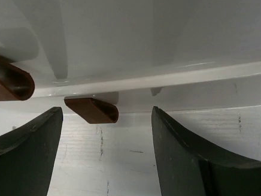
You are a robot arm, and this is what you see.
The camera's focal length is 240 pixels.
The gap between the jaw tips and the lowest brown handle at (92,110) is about 1cm.
